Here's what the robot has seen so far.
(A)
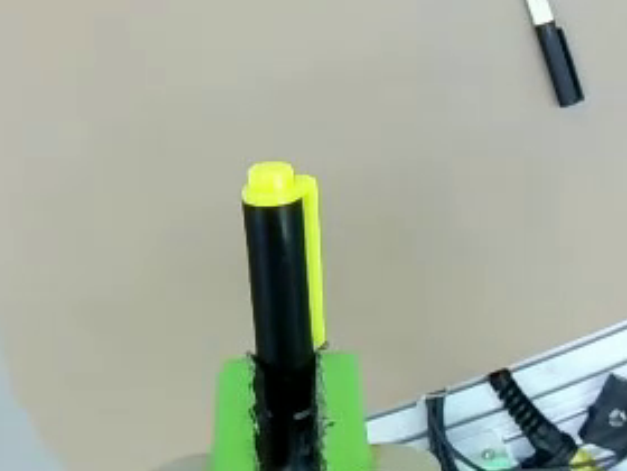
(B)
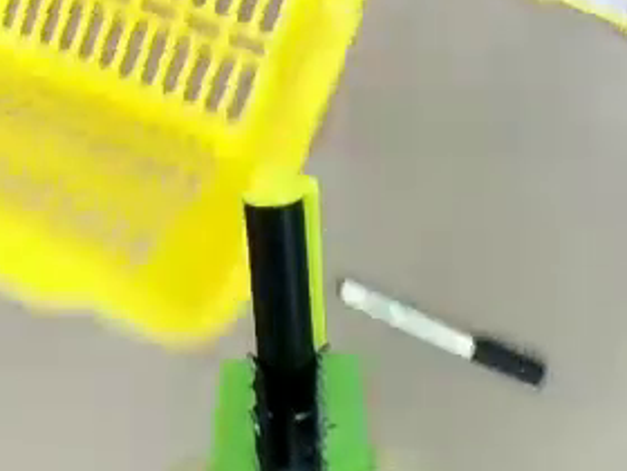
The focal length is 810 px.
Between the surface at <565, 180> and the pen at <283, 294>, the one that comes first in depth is the pen at <283, 294>.
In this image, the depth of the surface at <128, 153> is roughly 40.3cm.
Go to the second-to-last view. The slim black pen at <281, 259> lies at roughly 13.4cm from the camera.
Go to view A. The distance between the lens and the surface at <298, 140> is 47.1cm.
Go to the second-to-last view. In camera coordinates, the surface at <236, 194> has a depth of 47.9cm.
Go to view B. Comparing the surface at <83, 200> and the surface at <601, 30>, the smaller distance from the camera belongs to the surface at <83, 200>.
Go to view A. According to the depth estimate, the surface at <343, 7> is 45.3cm from the camera.
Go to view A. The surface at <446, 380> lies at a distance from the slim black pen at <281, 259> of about 38.4cm.
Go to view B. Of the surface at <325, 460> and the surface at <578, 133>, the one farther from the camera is the surface at <578, 133>.
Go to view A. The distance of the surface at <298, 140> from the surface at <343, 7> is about 8.1cm.
